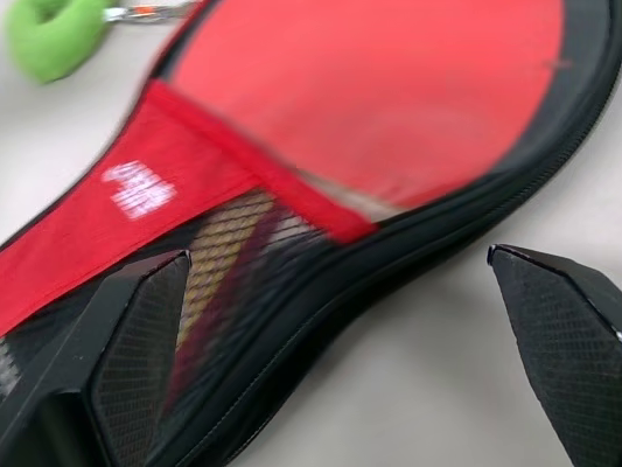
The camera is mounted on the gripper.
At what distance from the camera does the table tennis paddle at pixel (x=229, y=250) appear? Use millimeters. 144 mm
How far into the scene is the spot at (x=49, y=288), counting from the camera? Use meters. 0.158 m
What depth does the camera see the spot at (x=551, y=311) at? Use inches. 3.3 in
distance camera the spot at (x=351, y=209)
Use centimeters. 13.8 cm
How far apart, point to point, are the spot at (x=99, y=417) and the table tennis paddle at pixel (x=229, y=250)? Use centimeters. 8.7 cm
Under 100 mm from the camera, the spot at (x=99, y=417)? Yes
